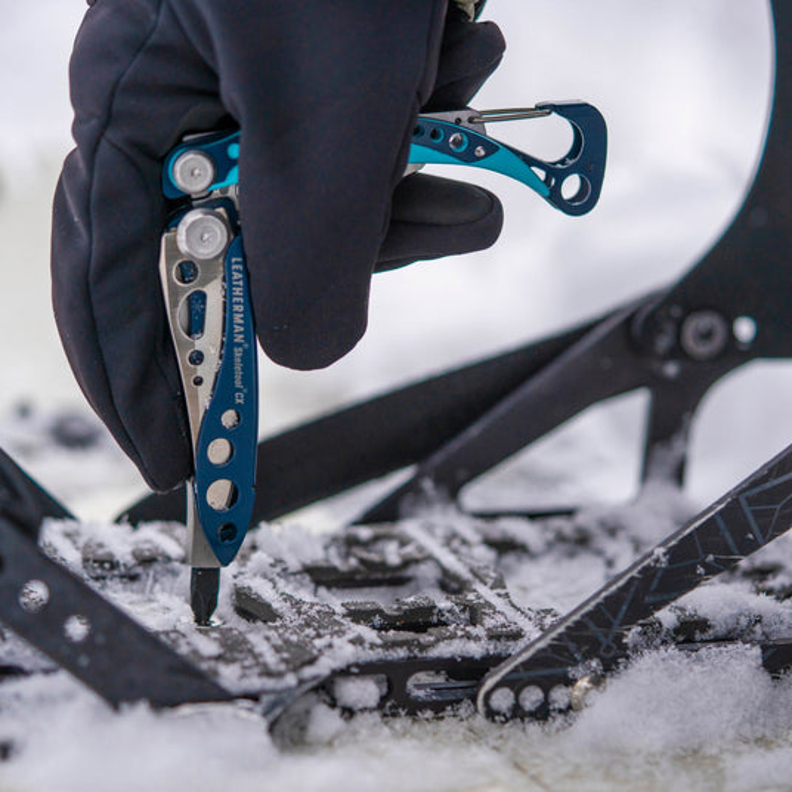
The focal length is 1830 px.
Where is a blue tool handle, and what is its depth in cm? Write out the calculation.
Pixel: (464, 151)
Opposite edges: (167, 160), (602, 155)
Size in pixels = √((602 - 167)² + (160 - 155)²) = 435 px
True size ≈ 10.3 cm
Distance = focal length × true size / size in pixels = 1830 × 10.3 / 435 = 43.3 cm
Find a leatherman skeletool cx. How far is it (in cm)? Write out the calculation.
Pixel: (231, 315)
Opposite edges: (186, 514), (581, 102)
Size in pixels = √((581 - 186)² + (514 - 102)²) = 571 px
True size ≈ 12.8 cm
Distance = focal length × true size / size in pixels = 1830 × 12.8 / 571 = 41.0 cm
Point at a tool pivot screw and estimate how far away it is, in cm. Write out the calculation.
Pixel: (203, 234)
Opposite edges: (176, 231), (228, 237)
Size in pixels = √((228 - 176)² + (237 - 231)²) = 52 px
True size ≈ 1.1 cm
Distance = focal length × true size / size in pixels = 1830 × 1.1 / 52 = 38.7 cm
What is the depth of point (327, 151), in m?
0.384
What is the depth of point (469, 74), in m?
0.431
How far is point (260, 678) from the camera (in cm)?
38.3
